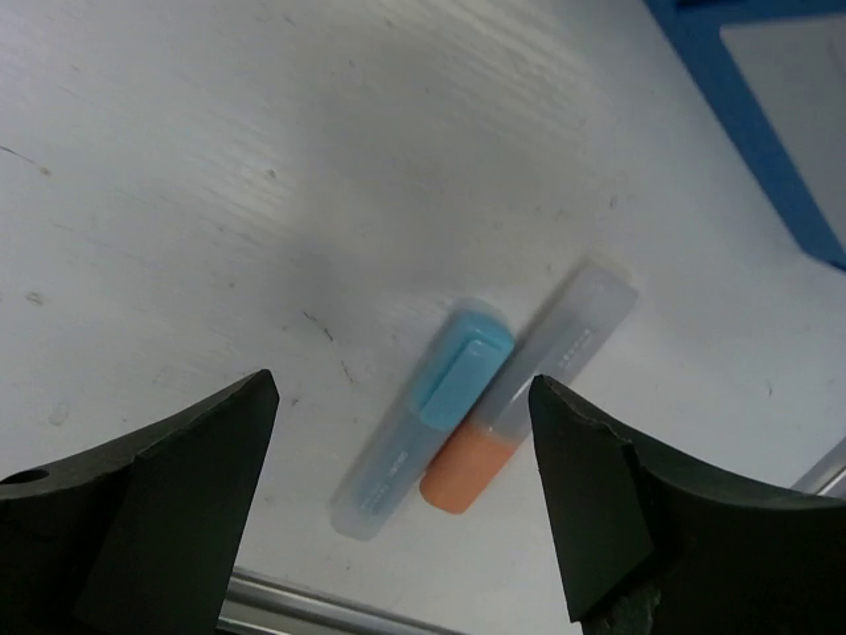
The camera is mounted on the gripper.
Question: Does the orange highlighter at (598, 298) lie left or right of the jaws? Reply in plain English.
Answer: Measured against the claw, the orange highlighter at (598, 298) lies right.

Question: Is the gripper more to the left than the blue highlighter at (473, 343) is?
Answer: Yes

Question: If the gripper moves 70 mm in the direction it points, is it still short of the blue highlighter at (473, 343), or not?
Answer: No

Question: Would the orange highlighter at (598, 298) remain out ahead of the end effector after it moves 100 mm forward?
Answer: No

